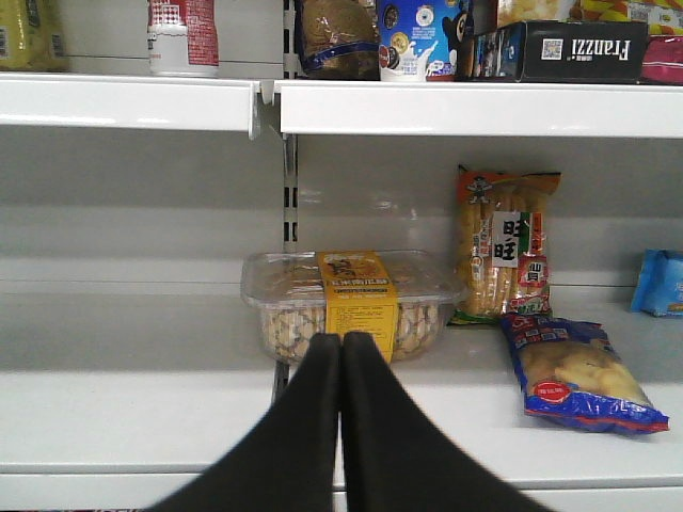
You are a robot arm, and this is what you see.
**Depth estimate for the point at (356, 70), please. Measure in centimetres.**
It's about 56 cm away.

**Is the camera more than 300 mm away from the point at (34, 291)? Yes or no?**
yes

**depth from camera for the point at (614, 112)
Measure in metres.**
It's 0.32 m away.

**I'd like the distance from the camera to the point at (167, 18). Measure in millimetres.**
384 mm or so.

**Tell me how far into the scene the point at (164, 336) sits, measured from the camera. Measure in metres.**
It's 0.63 m away.

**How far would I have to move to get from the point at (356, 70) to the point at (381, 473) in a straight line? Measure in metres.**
~0.54 m

